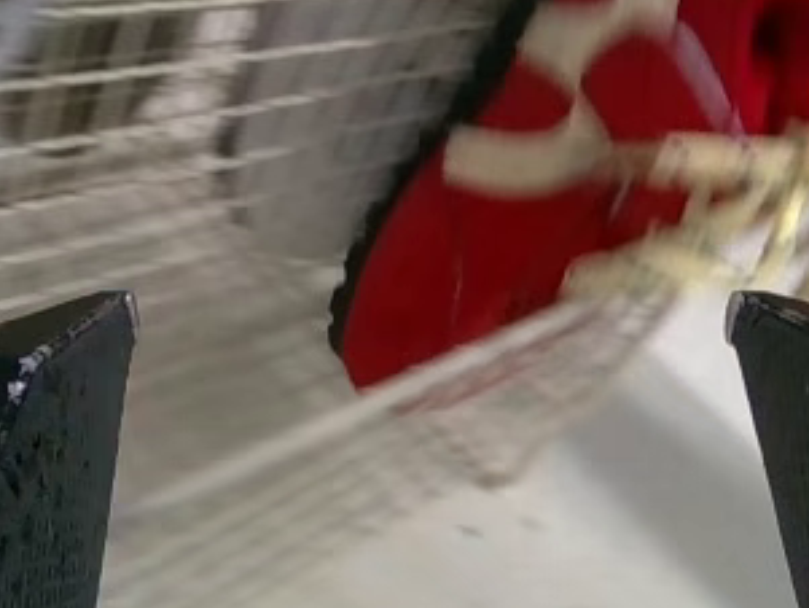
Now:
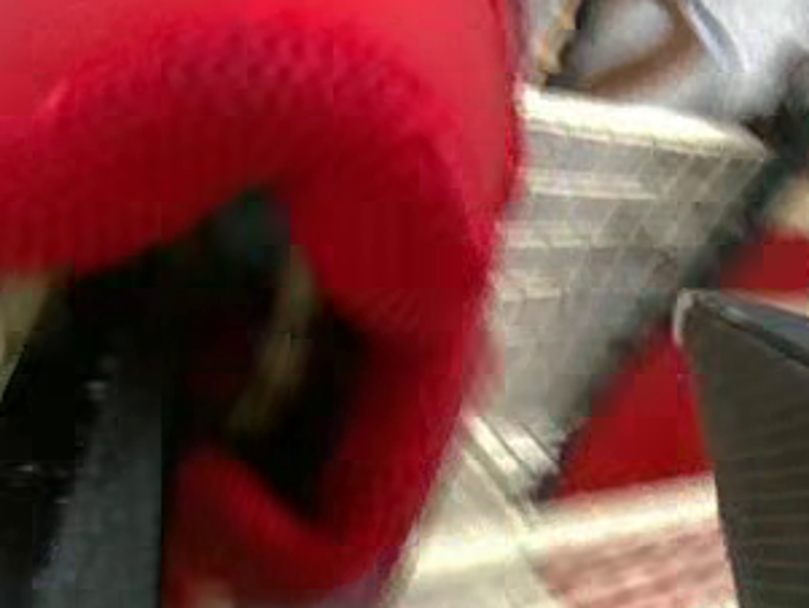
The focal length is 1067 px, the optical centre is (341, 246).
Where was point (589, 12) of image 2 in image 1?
out of view
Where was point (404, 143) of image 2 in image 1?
moved
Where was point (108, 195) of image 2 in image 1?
moved
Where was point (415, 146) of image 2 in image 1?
moved
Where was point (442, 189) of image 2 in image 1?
moved
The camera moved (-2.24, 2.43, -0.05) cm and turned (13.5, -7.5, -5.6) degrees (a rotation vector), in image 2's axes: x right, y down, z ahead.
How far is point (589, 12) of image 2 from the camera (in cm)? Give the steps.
Same point in image 1: out of view, so can't triangulate
Depth ~ 25.8 cm
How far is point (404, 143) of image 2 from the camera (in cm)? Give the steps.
Same point in image 1: it moved, so can't triangulate
Depth ~ 6.2 cm
